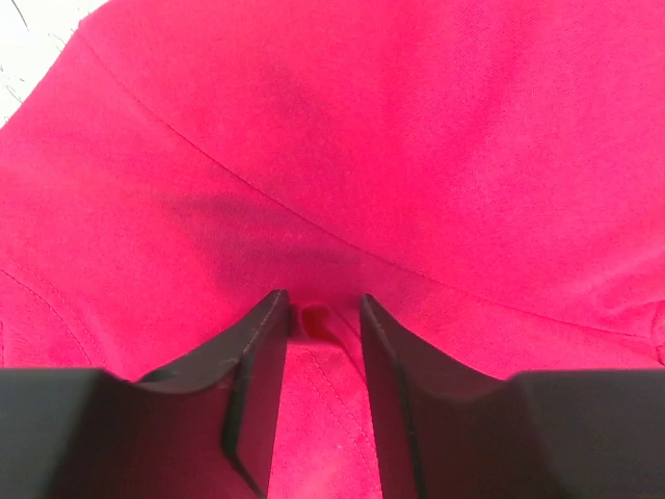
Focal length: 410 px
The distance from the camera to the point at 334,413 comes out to 0.168 meters.
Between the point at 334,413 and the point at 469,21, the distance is 0.147 meters.
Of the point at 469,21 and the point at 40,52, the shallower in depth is the point at 469,21.
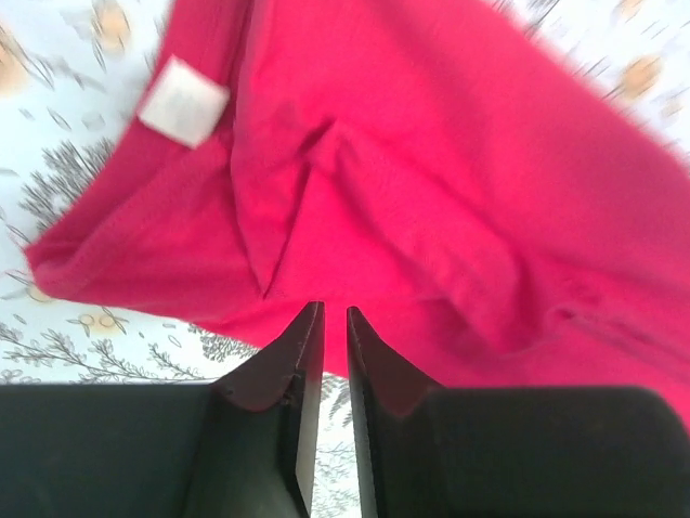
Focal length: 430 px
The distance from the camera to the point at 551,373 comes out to 0.262 meters.
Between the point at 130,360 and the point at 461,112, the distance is 0.198 meters.
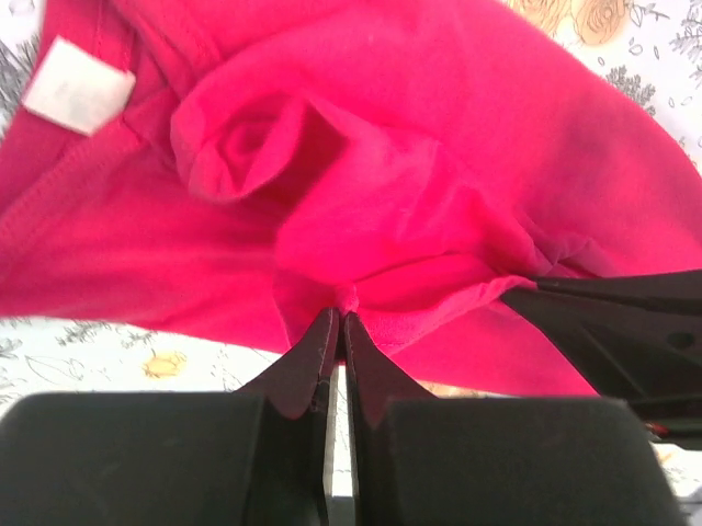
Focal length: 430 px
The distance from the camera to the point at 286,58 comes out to 0.155 meters.
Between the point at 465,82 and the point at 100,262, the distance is 0.170 meters.
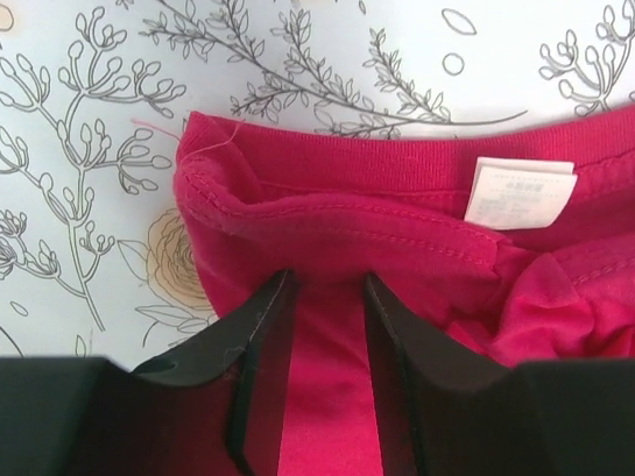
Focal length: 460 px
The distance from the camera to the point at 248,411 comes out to 0.071 meters.
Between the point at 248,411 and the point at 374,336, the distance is 0.036 meters.
